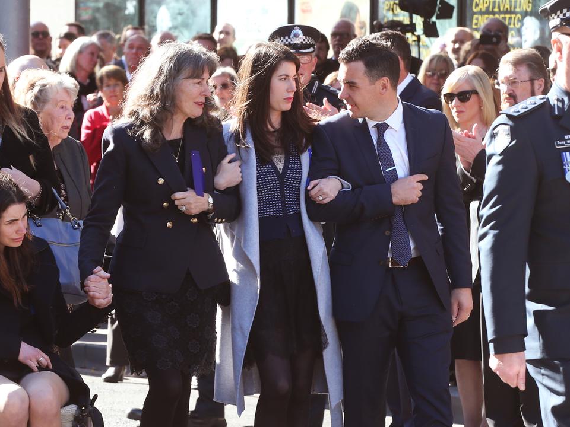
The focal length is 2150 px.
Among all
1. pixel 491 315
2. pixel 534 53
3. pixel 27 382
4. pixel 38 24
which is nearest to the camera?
pixel 491 315

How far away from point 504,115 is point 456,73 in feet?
14.2

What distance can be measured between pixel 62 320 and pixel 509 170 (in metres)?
2.98

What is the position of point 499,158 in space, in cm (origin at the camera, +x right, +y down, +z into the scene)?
(77, -20, 769)

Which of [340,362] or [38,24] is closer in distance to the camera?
[340,362]

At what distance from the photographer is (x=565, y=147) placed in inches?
301

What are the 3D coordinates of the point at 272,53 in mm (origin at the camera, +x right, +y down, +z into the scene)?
(-61, -770, 10328)

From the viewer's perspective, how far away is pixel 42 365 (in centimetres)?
946

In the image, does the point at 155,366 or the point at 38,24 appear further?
the point at 38,24

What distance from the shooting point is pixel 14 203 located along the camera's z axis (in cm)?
970

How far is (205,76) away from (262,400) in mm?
1525

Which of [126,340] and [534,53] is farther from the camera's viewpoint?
[534,53]

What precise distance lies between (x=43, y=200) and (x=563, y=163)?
370 centimetres

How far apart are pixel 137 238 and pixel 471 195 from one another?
254cm

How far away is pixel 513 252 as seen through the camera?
7.48 meters

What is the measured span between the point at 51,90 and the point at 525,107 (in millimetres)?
5590

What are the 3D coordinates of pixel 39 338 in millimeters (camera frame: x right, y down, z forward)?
(-1110, 568, 9742)

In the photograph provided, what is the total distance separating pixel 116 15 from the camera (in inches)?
1272

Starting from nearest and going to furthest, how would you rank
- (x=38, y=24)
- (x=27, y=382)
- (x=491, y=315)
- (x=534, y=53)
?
(x=491, y=315) → (x=27, y=382) → (x=534, y=53) → (x=38, y=24)

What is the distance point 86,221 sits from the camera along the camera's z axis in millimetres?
9734

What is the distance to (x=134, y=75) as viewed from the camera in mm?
10508

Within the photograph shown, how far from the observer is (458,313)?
9867 mm

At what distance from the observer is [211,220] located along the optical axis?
9945 millimetres
